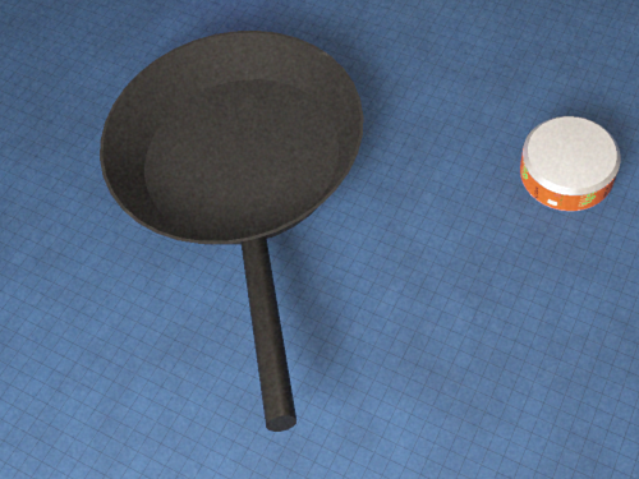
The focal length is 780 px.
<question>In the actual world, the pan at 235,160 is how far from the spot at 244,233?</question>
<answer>About 81 mm.</answer>
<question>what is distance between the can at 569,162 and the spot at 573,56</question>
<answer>About 159 mm.</answer>
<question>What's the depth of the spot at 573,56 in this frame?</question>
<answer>About 760 mm.</answer>
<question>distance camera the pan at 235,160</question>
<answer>About 747 mm.</answer>
